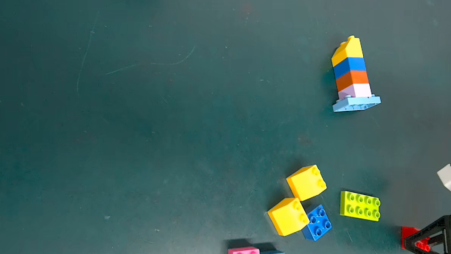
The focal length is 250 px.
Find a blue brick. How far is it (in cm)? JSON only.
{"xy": [317, 228], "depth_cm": 31.0}
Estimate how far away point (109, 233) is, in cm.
24.6
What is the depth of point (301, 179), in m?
0.311
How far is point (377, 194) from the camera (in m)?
0.380
